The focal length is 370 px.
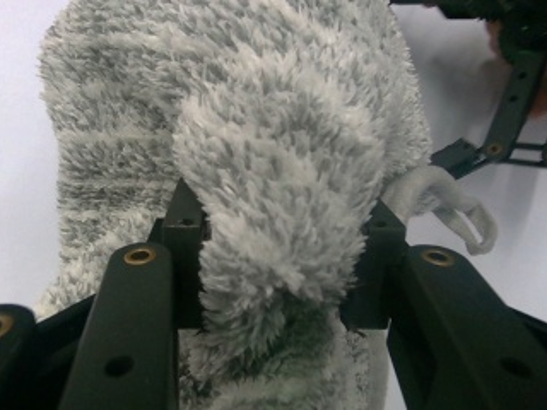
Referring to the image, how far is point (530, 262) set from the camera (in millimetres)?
208

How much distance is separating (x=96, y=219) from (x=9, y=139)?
0.527 ft

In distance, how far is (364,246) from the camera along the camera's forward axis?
7.8 cm

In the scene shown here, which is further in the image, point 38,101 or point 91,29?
point 38,101

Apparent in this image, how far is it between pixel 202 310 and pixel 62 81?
74 mm

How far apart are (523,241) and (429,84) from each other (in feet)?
0.36

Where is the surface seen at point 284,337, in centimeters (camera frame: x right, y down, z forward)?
(0.2, 2.9, 8.1)

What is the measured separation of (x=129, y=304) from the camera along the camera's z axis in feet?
0.19

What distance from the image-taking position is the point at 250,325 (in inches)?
3.00

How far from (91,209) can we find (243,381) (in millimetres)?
65

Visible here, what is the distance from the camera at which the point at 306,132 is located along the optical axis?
7.6 cm

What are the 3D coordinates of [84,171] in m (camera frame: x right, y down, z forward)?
(-0.054, -0.010, 0.102)

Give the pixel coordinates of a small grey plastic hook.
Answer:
[450,205]

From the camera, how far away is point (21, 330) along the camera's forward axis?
53 millimetres

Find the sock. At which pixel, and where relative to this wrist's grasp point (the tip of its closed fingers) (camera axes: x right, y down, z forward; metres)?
(284, 146), offset (0.001, -0.014, -0.037)

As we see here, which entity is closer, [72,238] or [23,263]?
[72,238]

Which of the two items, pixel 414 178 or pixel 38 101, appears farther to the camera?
pixel 38 101

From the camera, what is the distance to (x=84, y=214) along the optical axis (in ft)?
0.34

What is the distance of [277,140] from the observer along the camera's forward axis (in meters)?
0.07
